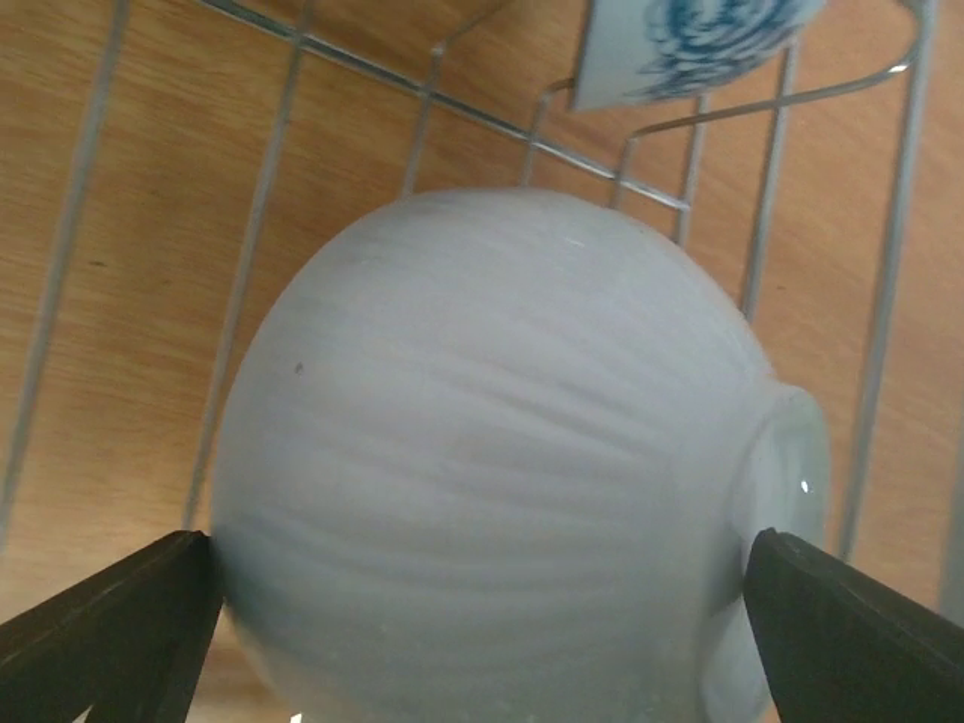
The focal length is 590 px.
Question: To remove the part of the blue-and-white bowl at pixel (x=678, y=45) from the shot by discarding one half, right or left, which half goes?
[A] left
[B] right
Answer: B

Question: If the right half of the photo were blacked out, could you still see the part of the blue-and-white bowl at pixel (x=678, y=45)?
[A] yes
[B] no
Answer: B

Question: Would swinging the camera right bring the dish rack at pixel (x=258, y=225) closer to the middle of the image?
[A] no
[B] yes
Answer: A

